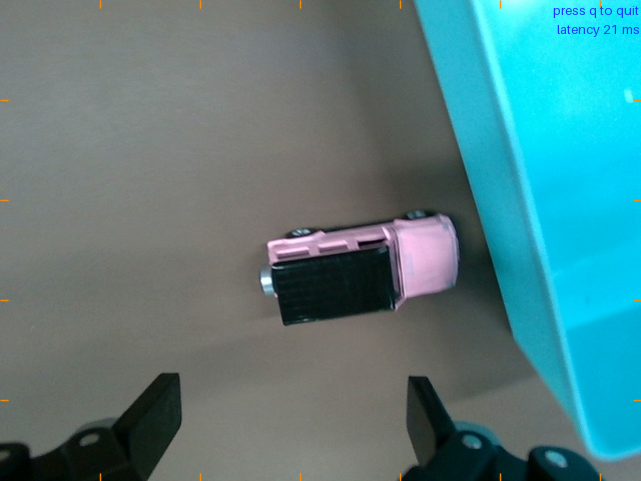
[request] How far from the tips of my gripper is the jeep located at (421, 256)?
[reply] 12.5 centimeters
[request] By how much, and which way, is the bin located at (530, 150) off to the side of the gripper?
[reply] right: 15.3 centimeters
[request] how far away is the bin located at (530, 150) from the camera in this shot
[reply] 26.1 centimeters
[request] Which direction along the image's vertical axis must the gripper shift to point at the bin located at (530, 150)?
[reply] up
